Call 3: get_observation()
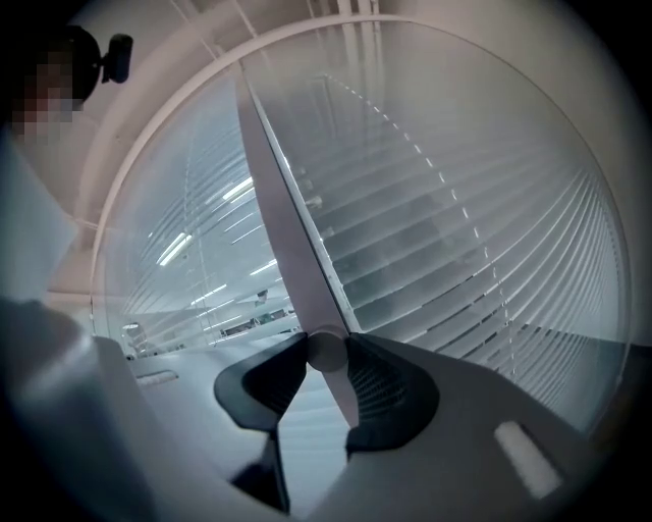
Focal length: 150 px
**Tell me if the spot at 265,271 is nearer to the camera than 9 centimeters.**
Nope

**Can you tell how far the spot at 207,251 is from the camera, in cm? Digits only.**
20.1

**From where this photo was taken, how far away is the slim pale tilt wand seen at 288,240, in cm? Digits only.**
11.9

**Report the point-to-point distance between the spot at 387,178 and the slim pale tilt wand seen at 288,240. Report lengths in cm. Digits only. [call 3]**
11.6

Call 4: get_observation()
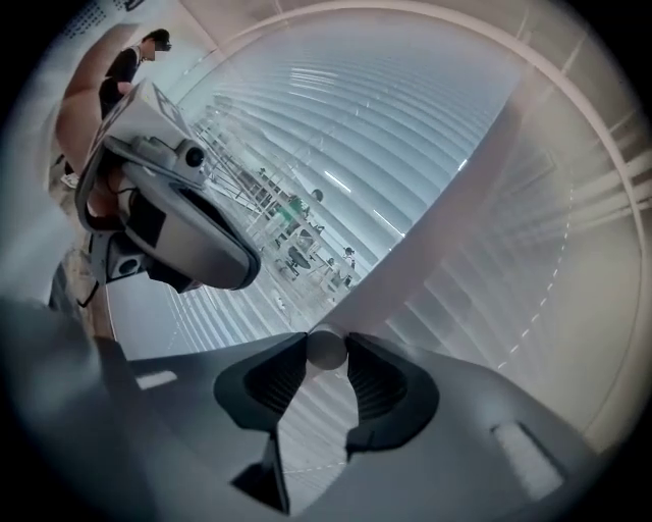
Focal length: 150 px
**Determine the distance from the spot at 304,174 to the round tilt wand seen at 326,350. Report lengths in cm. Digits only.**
19.0

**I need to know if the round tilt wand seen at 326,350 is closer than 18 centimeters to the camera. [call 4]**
Yep

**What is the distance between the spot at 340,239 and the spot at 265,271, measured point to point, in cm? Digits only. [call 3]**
9.8

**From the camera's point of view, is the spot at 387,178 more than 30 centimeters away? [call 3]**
Nope

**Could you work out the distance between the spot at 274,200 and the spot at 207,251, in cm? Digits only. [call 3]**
16.2

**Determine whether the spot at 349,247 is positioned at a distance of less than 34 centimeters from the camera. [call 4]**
Yep

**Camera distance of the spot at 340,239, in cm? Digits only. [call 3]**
14.5

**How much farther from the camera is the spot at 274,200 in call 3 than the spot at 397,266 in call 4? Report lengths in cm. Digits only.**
2.3

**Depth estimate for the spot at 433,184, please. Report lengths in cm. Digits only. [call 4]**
13.7

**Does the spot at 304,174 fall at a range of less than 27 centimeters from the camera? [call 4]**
Yep

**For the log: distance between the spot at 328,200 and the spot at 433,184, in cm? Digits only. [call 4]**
11.8

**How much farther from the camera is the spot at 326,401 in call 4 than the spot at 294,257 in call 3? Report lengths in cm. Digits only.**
2.2

